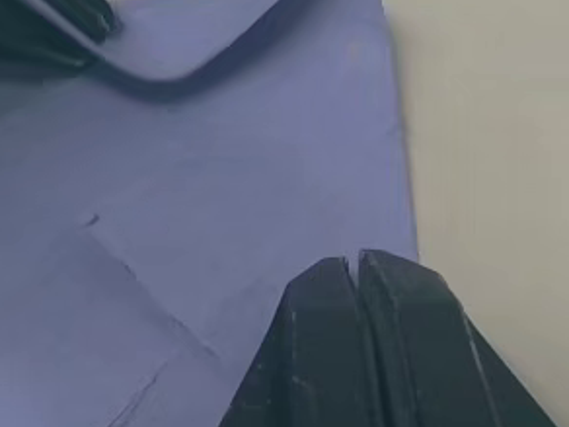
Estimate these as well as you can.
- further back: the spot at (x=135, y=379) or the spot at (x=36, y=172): The spot at (x=36, y=172)
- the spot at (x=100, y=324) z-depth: 10.3 cm
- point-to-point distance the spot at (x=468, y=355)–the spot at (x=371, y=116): 5.5 cm
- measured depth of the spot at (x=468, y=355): 7.0 cm
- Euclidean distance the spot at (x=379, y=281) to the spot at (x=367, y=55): 5.5 cm
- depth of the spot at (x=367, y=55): 12.3 cm
